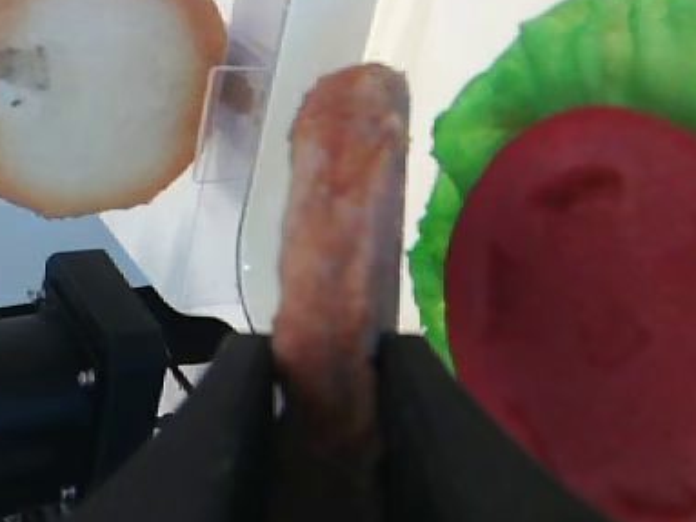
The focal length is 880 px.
### The point at (233,195) closer than 200 millimetres to the lens?
No

### How far is the point at (413,2) from me, looking through this camera (mm)? A rough figure will do.
Maybe 238 millimetres.

### Give the 3D distance separating the point at (233,195) and the point at (191,433). Give it in mm. A rough figure will do.
Roughly 225 millimetres.

### Which is closer to where the photo was taken from, the point at (144,150) or the point at (587,430)?
The point at (587,430) sits closer.

### Between the point at (333,20) and the point at (191,433), which is at greater depth?
Probably the point at (333,20).

### Estimate the distance between the camera and the point at (49,164). Give it in mm. A rough figure will do.
Estimated at 283 millimetres.

### Give the 3D distance separating the point at (587,430) and the point at (144,150). Give it in mm. A rough figure will do.
Approximately 185 millimetres.

